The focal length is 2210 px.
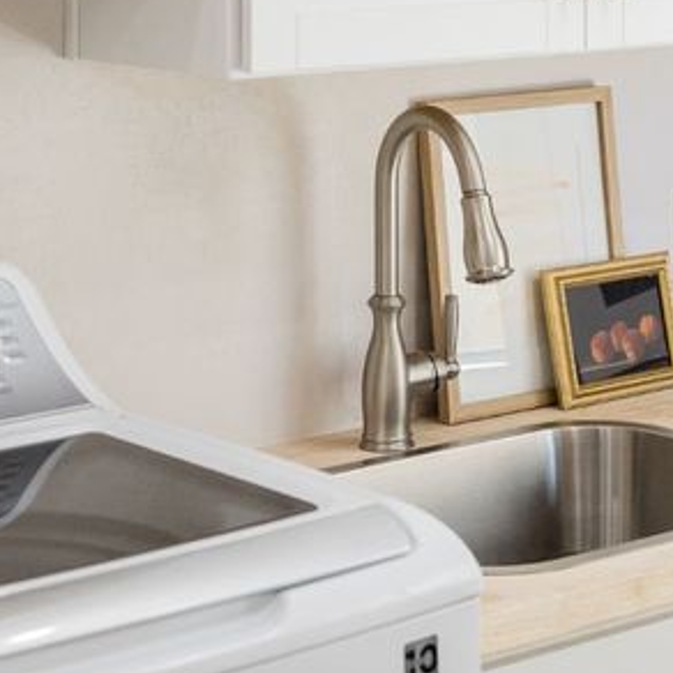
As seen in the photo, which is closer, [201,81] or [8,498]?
[8,498]

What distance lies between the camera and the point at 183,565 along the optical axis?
1.57m

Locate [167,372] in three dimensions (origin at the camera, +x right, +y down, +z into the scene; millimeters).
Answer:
(-180, 38, 2349)

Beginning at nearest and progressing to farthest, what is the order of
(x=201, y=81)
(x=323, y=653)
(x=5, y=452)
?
(x=323, y=653) → (x=5, y=452) → (x=201, y=81)

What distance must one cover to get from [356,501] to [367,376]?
2.27 ft

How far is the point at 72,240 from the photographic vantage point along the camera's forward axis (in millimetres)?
2256

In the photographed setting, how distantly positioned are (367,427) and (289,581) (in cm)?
84

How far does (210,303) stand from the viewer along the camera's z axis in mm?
2380

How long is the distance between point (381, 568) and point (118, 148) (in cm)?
78

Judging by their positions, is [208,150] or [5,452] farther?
[208,150]

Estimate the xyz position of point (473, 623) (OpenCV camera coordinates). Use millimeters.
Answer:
(105, 219, 1679)

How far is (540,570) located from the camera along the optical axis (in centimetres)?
198

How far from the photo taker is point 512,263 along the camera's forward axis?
8.43ft

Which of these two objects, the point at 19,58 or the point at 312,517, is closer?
the point at 312,517

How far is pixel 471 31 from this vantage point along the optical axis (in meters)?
2.15

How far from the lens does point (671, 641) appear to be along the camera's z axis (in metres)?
2.04

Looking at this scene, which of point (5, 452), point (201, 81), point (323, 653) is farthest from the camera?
point (201, 81)

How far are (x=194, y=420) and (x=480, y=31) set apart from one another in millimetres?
534

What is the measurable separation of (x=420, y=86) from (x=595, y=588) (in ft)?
2.53

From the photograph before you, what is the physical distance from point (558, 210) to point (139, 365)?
59cm

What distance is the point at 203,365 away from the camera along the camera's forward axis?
238cm

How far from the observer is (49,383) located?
6.53 feet

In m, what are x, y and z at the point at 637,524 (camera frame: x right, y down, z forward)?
(0.35, 0.22, 2.53)
